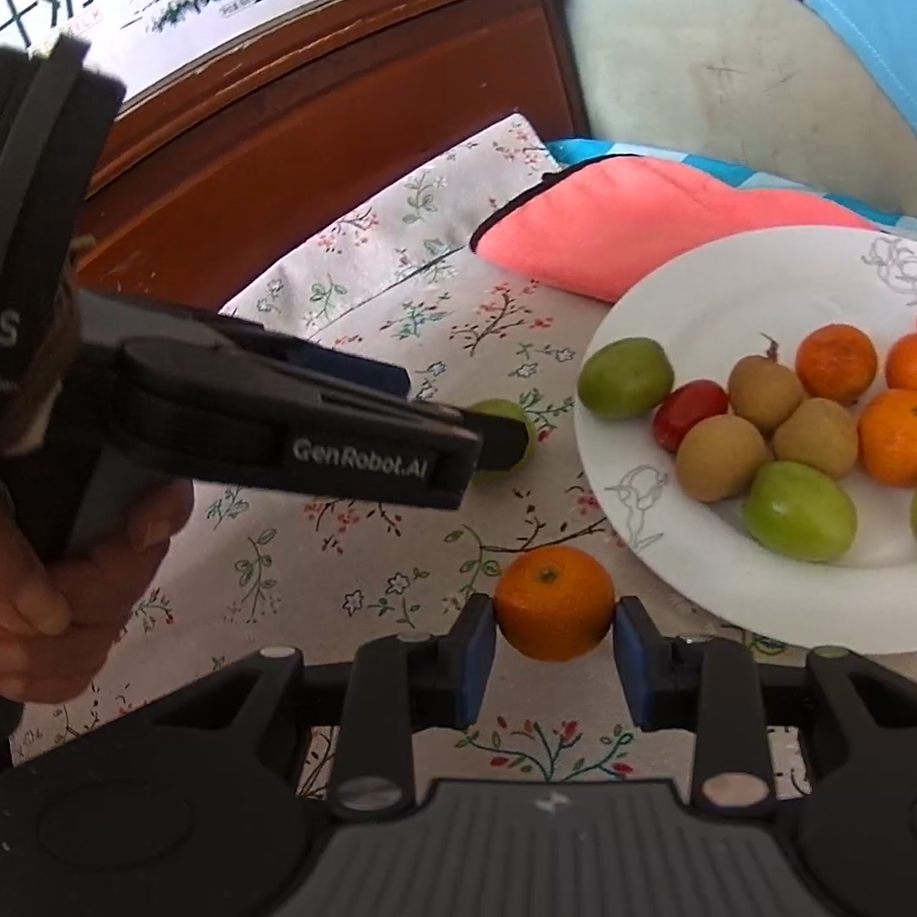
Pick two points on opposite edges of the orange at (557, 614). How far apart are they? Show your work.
Real size ≈ 2.7 cm
Edges: (545, 546), (566, 661)
Size in pixels = sqrt((566 - 545)^2 + (661 - 546)^2) = 117 px
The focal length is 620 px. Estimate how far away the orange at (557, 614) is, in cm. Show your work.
Distance = focal length * real size / size in pixels = 620 * 2.7 / 117 = 14.3 cm
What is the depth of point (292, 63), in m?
0.291
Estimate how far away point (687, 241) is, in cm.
28.3
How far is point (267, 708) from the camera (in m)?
0.070
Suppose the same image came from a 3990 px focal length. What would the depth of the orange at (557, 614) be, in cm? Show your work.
Distance = focal length * real size / size in pixels = 3990 * 2.7 / 117 = 92.1 cm
